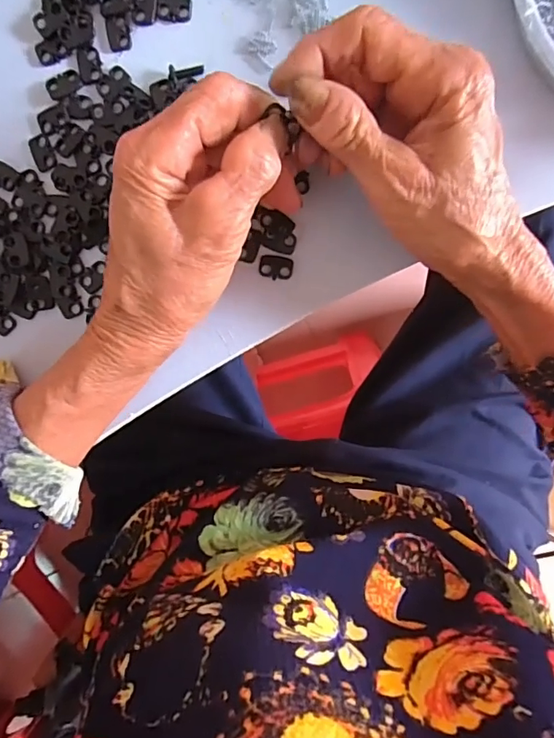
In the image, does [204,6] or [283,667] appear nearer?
[283,667]

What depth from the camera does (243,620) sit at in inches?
9.22

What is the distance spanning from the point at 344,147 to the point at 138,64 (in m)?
0.138

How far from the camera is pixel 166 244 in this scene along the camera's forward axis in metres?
0.193

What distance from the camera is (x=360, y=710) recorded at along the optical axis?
0.197 m

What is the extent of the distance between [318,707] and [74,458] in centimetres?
15.7

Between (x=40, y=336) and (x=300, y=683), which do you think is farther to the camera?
(x=40, y=336)

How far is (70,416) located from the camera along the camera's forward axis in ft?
0.743

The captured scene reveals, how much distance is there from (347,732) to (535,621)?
0.166 meters

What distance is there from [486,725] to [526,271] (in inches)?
7.35

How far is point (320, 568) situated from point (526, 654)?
0.349 feet

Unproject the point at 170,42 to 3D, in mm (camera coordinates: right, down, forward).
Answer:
(-56, -172, 257)

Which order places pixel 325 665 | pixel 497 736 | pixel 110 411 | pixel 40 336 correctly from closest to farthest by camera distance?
pixel 497 736 → pixel 325 665 → pixel 110 411 → pixel 40 336

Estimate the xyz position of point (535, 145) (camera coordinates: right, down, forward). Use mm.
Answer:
(141, -122, 267)

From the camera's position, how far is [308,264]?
0.264 m

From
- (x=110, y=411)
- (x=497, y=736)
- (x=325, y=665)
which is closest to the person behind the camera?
(x=497, y=736)

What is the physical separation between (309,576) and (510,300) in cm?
18.0

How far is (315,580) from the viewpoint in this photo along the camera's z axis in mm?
275

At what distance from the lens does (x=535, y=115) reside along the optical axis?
261 mm

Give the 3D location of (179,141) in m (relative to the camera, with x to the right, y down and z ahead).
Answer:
(-0.038, -0.088, 0.189)

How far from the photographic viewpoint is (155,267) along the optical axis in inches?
7.77

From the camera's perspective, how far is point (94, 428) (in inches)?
9.55
